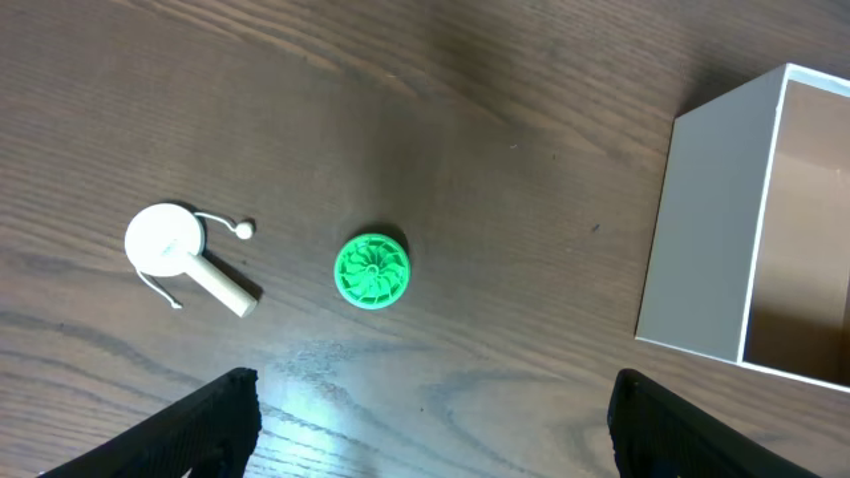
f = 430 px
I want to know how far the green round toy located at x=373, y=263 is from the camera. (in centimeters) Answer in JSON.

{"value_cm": 29.7}

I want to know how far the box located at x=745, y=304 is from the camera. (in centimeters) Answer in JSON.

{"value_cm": 24.6}

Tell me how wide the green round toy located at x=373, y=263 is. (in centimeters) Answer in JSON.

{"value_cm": 5.1}

